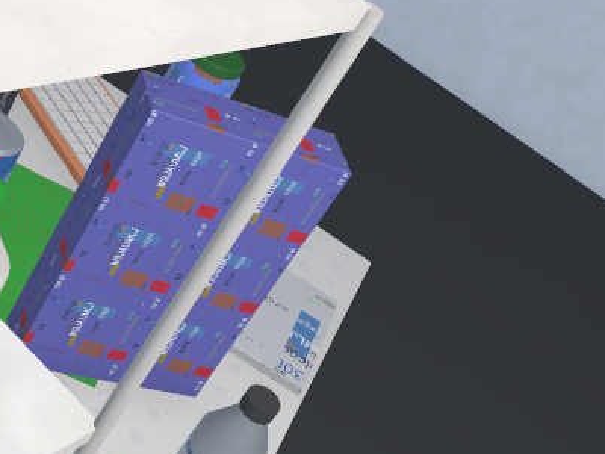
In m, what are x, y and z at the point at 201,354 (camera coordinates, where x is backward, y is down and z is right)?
(-1.066, 0.120, -0.095)

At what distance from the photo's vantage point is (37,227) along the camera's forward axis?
3.860 feet

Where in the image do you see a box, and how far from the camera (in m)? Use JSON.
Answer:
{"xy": [164, 229], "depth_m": 0.950}

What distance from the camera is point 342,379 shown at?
2425mm

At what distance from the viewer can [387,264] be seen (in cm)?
290.3

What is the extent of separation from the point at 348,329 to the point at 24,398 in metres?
2.011

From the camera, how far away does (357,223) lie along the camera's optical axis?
9.786 feet

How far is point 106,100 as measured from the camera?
4.621 ft

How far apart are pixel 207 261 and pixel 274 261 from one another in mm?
469

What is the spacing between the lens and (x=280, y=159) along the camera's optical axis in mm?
508

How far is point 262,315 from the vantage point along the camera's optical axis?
4.107 feet

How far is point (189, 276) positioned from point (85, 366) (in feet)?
1.709

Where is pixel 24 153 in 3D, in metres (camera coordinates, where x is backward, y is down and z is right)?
(-1.266, -0.082, -0.310)

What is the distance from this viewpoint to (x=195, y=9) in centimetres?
38.0
